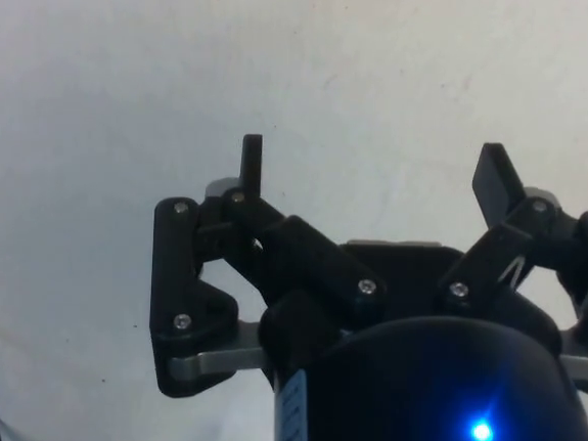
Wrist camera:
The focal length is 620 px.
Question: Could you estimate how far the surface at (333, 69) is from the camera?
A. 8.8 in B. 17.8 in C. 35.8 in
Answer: B.

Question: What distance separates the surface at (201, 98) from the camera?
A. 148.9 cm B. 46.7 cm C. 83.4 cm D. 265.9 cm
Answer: B.

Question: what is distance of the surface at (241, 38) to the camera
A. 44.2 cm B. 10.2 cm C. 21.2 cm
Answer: A.

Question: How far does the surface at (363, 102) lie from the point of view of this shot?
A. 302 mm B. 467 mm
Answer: B.

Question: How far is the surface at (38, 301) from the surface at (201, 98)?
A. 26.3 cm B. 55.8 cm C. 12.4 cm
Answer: A.

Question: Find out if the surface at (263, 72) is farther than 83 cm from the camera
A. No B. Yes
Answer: A.

